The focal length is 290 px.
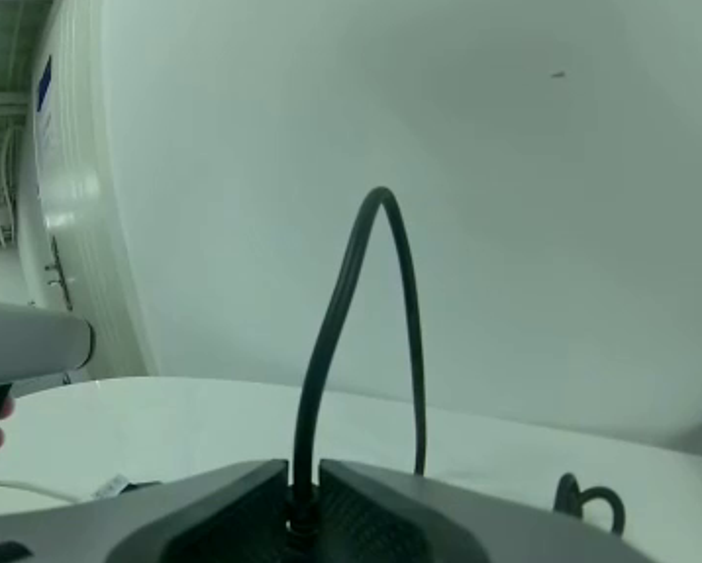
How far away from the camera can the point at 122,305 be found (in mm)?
519

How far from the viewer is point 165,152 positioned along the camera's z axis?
338 mm

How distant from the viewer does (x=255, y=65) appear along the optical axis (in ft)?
0.81

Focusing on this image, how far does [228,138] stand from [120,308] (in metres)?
0.50

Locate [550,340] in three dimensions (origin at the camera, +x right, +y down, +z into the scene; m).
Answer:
(0.135, 0.036, 0.184)

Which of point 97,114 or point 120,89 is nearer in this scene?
point 120,89

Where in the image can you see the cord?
[328,332]

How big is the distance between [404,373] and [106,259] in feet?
2.13

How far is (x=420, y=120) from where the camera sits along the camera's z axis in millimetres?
197

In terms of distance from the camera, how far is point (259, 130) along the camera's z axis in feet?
0.85

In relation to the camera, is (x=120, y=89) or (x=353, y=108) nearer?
(x=353, y=108)

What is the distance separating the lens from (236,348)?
0.34 meters

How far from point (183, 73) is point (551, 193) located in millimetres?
400

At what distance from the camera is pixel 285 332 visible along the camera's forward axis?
29.7 cm

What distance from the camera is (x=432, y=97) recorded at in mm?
189

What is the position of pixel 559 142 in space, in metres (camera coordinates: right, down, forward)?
(0.128, -0.086, 0.160)

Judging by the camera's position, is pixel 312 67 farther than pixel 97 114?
No

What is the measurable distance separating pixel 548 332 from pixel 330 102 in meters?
0.23
